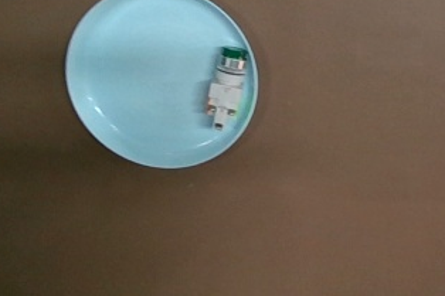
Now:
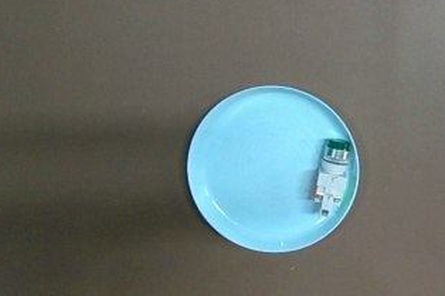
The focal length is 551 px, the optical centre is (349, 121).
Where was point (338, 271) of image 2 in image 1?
[239, 189]
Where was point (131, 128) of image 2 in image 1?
[1, 30]
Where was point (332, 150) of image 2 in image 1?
[226, 59]
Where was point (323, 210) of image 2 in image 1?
[217, 123]
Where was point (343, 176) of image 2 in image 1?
[239, 87]
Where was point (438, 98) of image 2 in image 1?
[346, 5]
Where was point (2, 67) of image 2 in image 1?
out of view
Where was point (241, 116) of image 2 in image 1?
[126, 20]
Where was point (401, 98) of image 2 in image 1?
[305, 4]
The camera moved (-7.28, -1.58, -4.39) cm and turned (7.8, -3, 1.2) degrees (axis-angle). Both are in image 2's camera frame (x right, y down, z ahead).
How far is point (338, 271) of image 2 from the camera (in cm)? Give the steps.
In image 1: (239, 189)
Lens distortion: small
Without the rotation = (239, 189) rotated by (-7.8, 3, -1.2) degrees = (268, 268)
Parallax in x = 268 - 338 = -70 px
Pixels from centre = 268 - 349 = -81 px
Depth = (focal length * move right - pixels from centre * move ahead) / parallax = (551 * (-7.28) - (-81) * (-4.39)) / (-70) = (-4011.28 - 355.59) / (-70) = -4366.87 / (-70) = 62.4 cm
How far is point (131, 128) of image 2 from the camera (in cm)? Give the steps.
In image 1: (1, 30)
Lens distortion: small
Without the rotation = (1, 30) rotated by (-7.8, 3, -1.2) degrees = (43, 114)
Parallax in x = 43 - 131 = -88 px
Pixels from centre = 43 - 349 = -306 px
Depth = (focal length * move right - pixels from centre * move ahead) / parallax = (551 * (-7.28) - (-306) * (-4.39)) / (-88) = (-4011.28 - 1343.34) / (-88) = -5354.62 / (-88) = 60.8 cm
